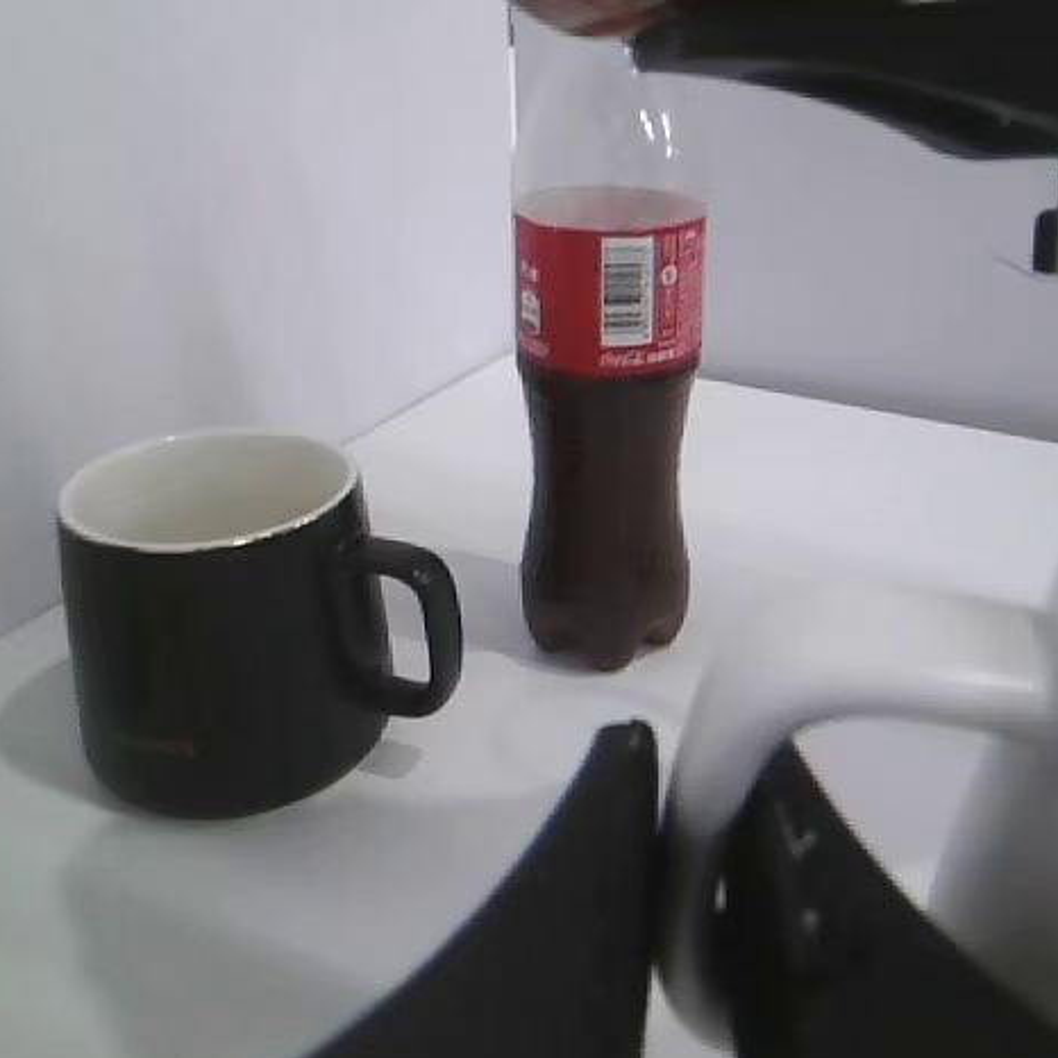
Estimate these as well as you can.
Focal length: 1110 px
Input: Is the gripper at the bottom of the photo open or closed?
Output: Closed around a white handle
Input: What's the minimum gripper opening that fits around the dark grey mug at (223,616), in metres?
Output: 0.108
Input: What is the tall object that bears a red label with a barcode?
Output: It is a bottle of cola.
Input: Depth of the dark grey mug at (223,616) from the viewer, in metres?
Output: 0.300
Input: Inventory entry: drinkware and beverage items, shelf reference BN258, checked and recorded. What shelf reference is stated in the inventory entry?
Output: The shelf reference stated is BN258.
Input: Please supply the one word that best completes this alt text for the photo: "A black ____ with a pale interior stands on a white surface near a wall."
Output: Mug
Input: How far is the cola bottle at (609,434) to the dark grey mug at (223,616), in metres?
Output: 0.129
